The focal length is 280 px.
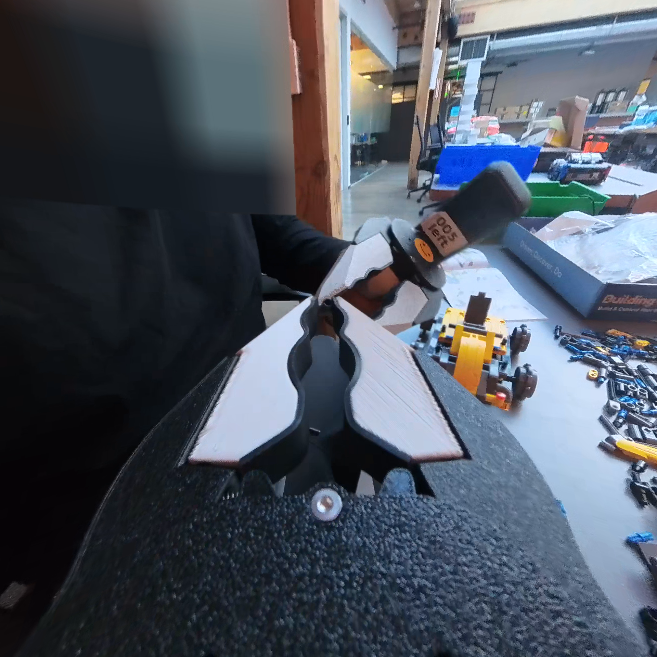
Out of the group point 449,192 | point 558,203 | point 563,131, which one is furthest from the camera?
point 563,131

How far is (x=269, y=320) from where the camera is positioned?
30.52 inches

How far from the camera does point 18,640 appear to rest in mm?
194

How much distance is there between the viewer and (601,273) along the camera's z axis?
463 millimetres

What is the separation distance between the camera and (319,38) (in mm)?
802

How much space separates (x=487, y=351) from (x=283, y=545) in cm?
30.0

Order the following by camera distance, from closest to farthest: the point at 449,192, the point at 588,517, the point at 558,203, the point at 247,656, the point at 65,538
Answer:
the point at 247,656, the point at 588,517, the point at 65,538, the point at 558,203, the point at 449,192

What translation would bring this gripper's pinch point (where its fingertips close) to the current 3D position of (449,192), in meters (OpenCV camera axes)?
(0.374, -0.409, 0.702)

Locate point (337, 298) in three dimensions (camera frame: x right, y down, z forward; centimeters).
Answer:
(0.4, -1.5, 13.6)

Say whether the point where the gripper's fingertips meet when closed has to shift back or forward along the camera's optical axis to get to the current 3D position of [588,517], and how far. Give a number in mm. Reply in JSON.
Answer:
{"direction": "forward", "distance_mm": 55}

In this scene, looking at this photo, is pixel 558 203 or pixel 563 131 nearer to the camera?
pixel 558 203

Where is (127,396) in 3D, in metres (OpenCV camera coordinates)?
(-0.172, 0.058, 0.235)

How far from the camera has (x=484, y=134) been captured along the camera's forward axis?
360.0cm

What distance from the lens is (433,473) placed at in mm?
61

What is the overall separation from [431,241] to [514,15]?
25.713 feet

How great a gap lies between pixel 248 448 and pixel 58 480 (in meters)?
0.27

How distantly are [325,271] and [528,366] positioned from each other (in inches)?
11.18

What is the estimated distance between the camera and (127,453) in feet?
0.82

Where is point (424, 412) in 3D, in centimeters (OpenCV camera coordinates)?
(2.6, 2.3, 7.5)

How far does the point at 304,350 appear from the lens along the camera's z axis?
0.331 feet

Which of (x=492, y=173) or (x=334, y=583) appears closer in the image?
(x=334, y=583)

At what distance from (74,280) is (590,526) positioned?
419 millimetres

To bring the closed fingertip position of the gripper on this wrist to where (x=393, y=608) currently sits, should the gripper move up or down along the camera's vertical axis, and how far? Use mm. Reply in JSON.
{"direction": "down", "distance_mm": 55}

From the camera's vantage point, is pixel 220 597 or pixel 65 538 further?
pixel 65 538

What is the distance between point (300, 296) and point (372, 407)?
48.4 centimetres

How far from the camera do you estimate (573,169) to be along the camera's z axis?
848 millimetres

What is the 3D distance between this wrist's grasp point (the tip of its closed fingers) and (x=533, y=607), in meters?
0.13
